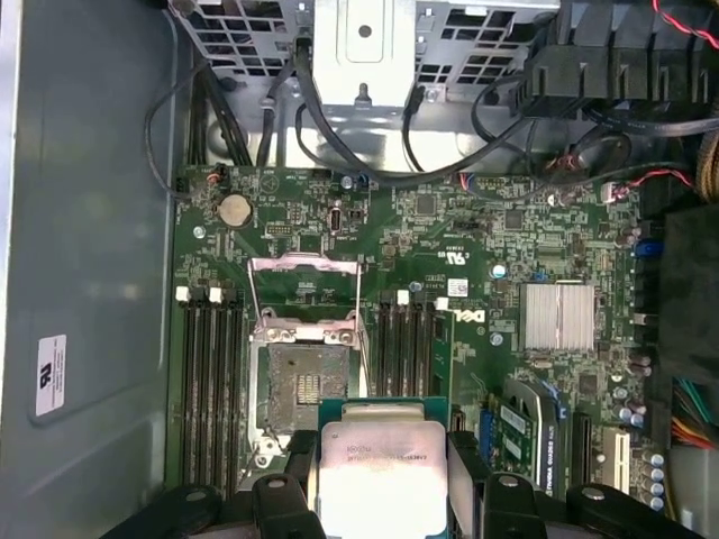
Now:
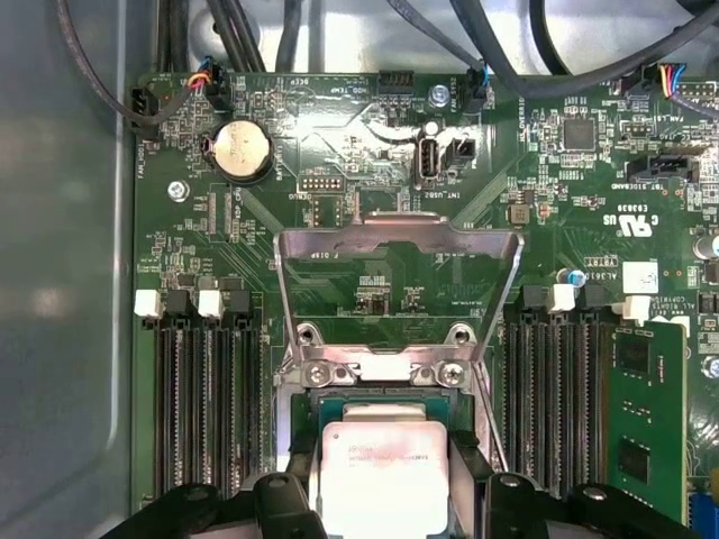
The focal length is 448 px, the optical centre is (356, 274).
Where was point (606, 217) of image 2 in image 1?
[439, 252]
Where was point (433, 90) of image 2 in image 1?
[343, 179]
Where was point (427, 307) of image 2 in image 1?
[336, 300]
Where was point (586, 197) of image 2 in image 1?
[428, 241]
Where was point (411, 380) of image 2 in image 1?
[324, 340]
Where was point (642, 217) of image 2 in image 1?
[459, 253]
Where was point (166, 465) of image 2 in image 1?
[188, 383]
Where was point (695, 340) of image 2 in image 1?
[488, 324]
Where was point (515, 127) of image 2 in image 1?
[389, 200]
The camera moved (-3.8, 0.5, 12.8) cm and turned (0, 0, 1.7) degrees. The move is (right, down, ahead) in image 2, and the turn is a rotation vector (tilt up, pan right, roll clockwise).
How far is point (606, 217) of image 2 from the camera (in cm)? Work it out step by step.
In image 1: (439, 252)
Lens distortion: small
Without the rotation = (439, 252) rotated by (0, 0, -1.7) degrees = (438, 250)
Disparity in x = 438 - 606 = -168 px
Pixels from centre = 438 - 356 = 82 px
Depth = (focal length * move right - pixels from centre * move ahead) / disparity = (448 * (-3.8) - 82 * 12.8) / (-168) = (-1702.4 - 1049.6) / (-168) = -2752 / (-168) = 16.4 cm
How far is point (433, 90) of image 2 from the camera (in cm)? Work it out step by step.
In image 1: (343, 179)
Lens distortion: small
Without the rotation = (343, 179) rotated by (0, 0, -1.7) degrees = (340, 179)
Disparity in x = 340 - 433 = -93 px
Pixels from centre = 340 - 356 = -16 px
Depth = (focal length * move right - pixels from centre * move ahead) / disparity = (448 * (-3.8) - (-16) * 12.8) / (-93) = (-1702.4 - (-204.8)) / (-93) = -1497.6 / (-93) = 16.1 cm
